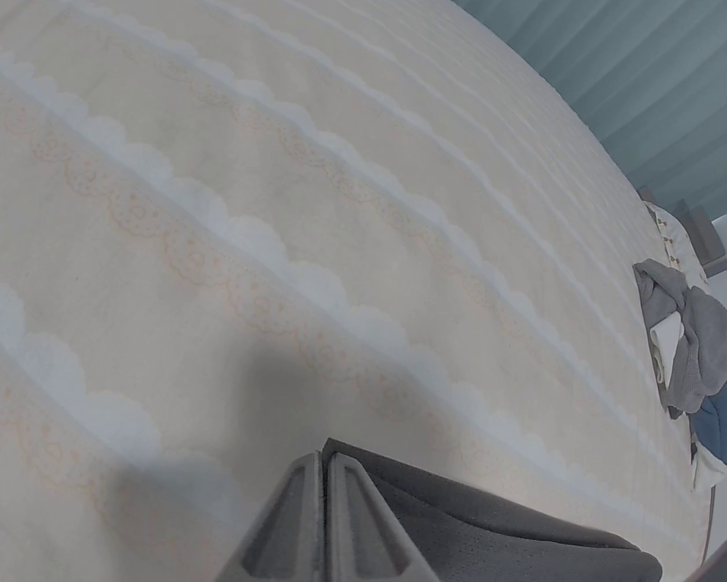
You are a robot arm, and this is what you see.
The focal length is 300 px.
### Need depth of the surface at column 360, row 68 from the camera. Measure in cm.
about 19.7 centimetres

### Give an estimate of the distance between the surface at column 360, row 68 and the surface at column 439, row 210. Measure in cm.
about 13.1 centimetres

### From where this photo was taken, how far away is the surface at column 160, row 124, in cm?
about 10.5 centimetres

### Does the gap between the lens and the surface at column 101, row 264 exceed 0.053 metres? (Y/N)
Y

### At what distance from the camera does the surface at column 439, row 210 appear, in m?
about 0.168 metres

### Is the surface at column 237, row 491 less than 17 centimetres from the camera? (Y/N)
Y

